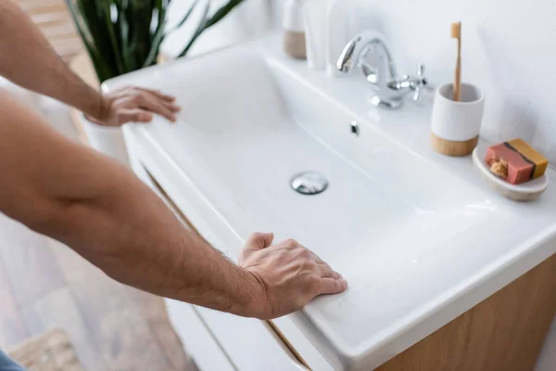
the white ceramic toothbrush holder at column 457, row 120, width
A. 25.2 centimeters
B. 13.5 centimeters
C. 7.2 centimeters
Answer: C
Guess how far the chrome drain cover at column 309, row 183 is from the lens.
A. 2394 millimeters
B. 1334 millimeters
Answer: B
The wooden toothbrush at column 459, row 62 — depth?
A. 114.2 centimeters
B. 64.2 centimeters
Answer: A
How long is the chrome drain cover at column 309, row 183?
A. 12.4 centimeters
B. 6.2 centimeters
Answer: B
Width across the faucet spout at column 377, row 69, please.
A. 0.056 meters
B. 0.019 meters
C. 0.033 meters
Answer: A
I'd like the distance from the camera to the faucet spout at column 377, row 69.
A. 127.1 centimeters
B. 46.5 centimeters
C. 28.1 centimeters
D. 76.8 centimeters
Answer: A
